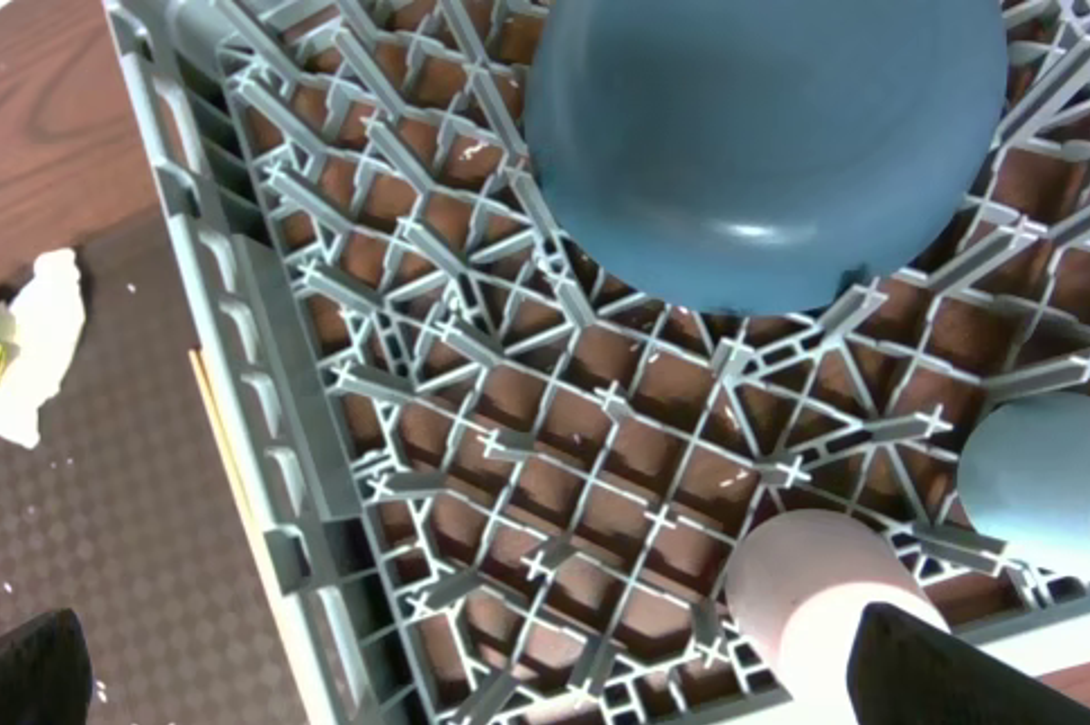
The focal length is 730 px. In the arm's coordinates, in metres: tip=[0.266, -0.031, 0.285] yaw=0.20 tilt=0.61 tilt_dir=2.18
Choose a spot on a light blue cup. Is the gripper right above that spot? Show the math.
Light blue cup: pixel (1082, 469)
Where the gripper would land: (629, 539)
Offset right in the picture ≈ 0.160 m
Offset up in the picture ≈ 0.032 m
Picture right, in the arm's axes = (cos(yaw), sin(yaw)) = (cos(0.20), sin(0.20)) = (0.980, 0.199)
Picture up, in the arm's axes = (-sin(yaw), cos(yaw)) = (-0.199, 0.980)
Move = offset right × picture right + offset up × picture up = 0.160 × (0.980, 0.199) + 0.032 × (-0.199, 0.980) = (0.150, 0.063) m
Goal = tip + move = (0.266, -0.031) + (0.150, 0.063) = (0.416, 0.032) m
Distance to move = √(0.150² + 0.063²) = 0.163 m
Lined up (within 0.02 m)? 0.163 ≥ 0.02, so no
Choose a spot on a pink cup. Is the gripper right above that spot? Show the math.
Pink cup: pixel (811, 566)
Where the gripper would land: (629, 539)
Offset right in the picture ≈ 0.074 m
Offset up in the picture ≈ -0.004 m
Picture right, in the arm's axes = (cos(yaw), sin(yaw)) = (cos(0.20), sin(0.20)) = (0.980, 0.199)
Picture up, in the arm's axes = (-sin(yaw), cos(yaw)) = (-0.199, 0.980)
Move = offset right × picture right + offset up × picture up = 0.074 × (0.980, 0.199) + (-0.004) × (-0.199, 0.980) = (0.073, 0.011) m
Goal = tip + move = (0.266, -0.031) + (0.073, 0.011) = (0.339, -0.020) m
Distance to move = √(0.073² + 0.011²) = 0.074 m
Lined up (within 0.02 m)? 0.074 ≥ 0.02, so no
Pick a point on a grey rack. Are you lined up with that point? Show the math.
Grey rack: pixel (316, 102)
Where the gripper would land: (629, 539)
Offset right in the picture ≈ -0.177 m
Offset up in the picture ≈ 0.254 m
Picture right, in the arm's axes = (cos(yaw), sin(yaw)) = (cos(0.20), sin(0.20)) = (0.980, 0.199)
Picture up, in the arm's axes = (-sin(yaw), cos(yaw)) = (-0.199, 0.980)
Move = offset right × picture right + offset up × picture up = -0.177 × (0.980, 0.199) + 0.254 × (-0.199, 0.980) = (-0.224, 0.214) m
Goal = tip + move = (0.266, -0.031) + (-0.224, 0.214) = (0.042, 0.183) m
Distance to move = √((-0.224)² + 0.214²) = 0.310 m
Lined up (within 0.02 m)? 0.310 ≥ 0.02, so no
